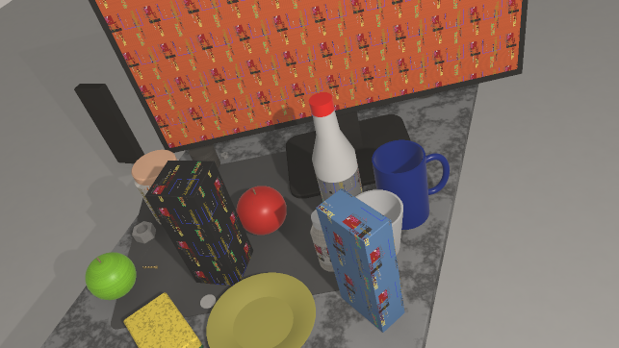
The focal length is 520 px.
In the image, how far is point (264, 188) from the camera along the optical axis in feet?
2.622

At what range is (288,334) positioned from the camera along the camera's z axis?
67.5 centimetres

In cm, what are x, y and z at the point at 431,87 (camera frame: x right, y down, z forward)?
(19.6, -13.9, 84.1)

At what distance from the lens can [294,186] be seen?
880mm

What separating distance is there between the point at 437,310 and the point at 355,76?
114.6 centimetres

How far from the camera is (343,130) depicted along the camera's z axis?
89.2 centimetres

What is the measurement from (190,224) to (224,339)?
0.159 m

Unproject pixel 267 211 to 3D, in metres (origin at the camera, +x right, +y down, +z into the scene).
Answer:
(-0.063, 0.055, 0.777)

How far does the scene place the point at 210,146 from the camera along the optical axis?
96.0cm

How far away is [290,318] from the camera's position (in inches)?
27.25

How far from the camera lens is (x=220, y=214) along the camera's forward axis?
70.2 cm

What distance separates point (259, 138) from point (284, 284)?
0.374 meters

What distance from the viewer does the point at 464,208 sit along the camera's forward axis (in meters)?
2.031

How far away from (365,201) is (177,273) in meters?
0.311

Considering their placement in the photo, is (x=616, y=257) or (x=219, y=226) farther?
(x=616, y=257)

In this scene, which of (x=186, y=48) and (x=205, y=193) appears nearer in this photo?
(x=205, y=193)

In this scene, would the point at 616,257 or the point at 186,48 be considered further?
the point at 616,257
